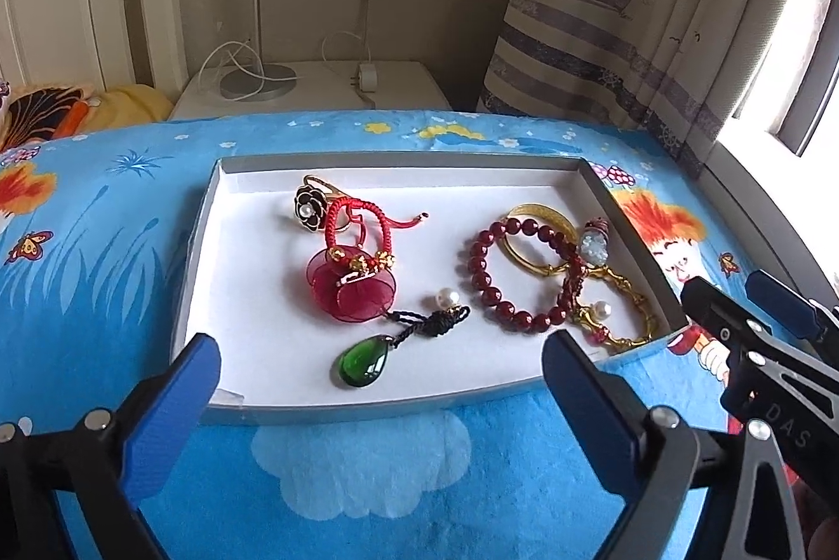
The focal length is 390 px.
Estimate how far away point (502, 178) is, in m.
0.296
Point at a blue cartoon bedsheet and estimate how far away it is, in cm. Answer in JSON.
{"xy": [383, 496], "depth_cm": 14.6}
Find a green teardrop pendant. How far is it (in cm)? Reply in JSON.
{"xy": [362, 362], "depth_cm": 18.4}
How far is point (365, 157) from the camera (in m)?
0.269
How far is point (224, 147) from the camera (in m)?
0.296
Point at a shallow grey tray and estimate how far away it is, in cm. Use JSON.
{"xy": [436, 232], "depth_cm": 25.9}
